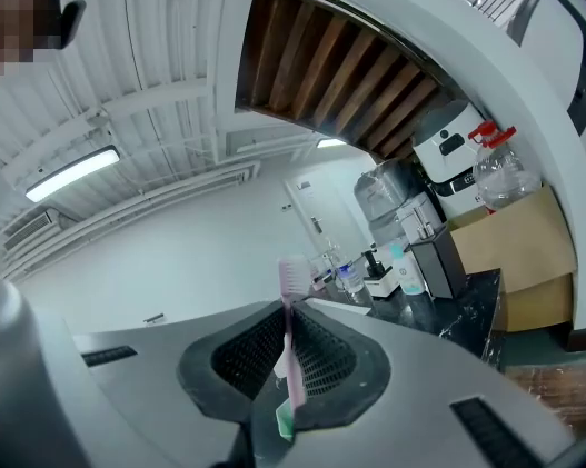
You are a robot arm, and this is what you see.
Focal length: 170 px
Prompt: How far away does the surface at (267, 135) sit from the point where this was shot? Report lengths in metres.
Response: 2.40 m

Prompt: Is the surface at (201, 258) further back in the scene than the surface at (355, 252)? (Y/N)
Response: N

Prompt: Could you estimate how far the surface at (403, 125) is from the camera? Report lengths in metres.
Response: 1.61 m

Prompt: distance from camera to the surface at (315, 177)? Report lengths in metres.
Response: 3.37 m

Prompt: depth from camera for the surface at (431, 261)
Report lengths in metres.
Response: 0.27 m

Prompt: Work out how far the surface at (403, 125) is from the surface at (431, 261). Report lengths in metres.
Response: 2.22 m

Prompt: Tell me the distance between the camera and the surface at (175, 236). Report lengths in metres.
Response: 2.23 m

